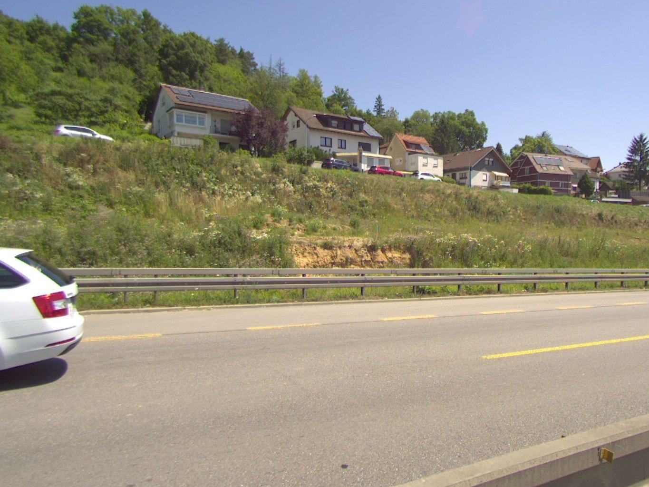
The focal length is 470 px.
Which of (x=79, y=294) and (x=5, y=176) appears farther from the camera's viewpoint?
(x=5, y=176)

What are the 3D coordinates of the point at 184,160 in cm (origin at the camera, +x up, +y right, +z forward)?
(532, -927, 3226)

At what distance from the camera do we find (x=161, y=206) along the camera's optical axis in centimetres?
2603

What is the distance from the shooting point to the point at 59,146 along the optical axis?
2784cm

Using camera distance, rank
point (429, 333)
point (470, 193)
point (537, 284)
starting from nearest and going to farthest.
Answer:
point (429, 333) → point (537, 284) → point (470, 193)

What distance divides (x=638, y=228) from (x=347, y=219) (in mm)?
60090

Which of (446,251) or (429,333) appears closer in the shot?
(429,333)

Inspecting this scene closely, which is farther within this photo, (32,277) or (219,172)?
(219,172)

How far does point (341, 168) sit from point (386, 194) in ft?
19.9

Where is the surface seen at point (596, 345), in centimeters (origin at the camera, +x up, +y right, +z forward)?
(-156, 433, 711)

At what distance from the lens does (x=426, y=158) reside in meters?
75.0

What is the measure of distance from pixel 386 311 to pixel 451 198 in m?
39.8

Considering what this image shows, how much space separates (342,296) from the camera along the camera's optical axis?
13.8 metres

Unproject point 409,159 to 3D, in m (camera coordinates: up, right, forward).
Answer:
(13.05, 13.77, 75.09)

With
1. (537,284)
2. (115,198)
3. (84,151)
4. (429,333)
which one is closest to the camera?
(429,333)

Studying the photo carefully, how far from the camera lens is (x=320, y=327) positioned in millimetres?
8808

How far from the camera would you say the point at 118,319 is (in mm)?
5377

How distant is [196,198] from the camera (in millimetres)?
29442

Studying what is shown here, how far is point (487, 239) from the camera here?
930 inches

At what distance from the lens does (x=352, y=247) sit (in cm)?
2089

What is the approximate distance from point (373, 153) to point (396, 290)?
2233 inches

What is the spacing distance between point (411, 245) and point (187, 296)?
41.5ft

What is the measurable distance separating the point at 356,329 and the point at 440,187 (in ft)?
141
